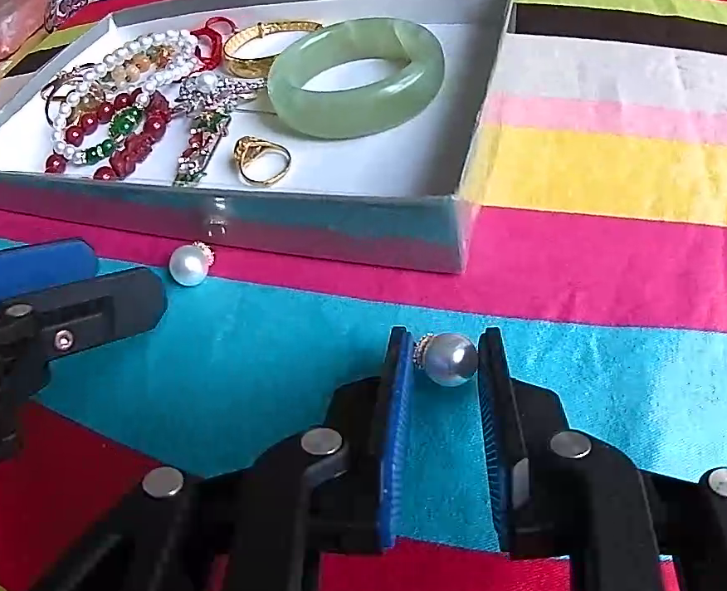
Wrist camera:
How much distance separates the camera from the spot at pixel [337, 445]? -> 3.2 inches
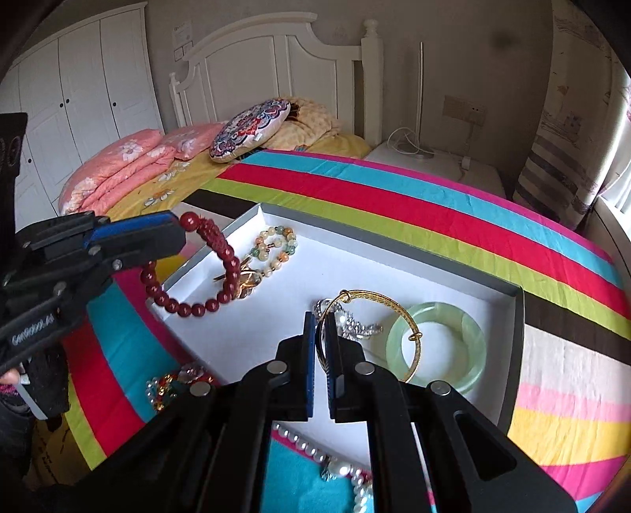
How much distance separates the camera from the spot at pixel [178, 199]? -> 27.6 inches
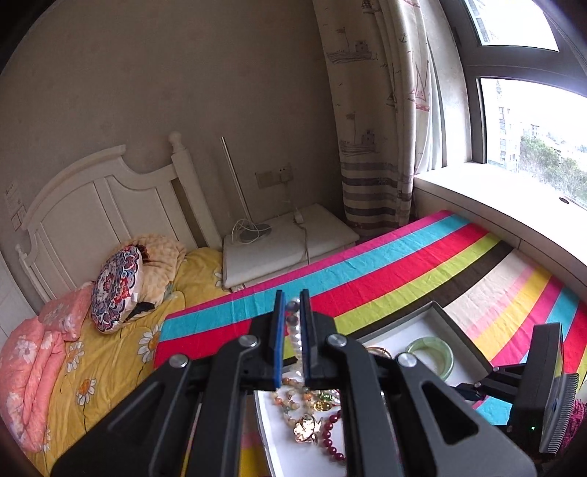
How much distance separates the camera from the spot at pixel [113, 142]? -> 28.2 inches
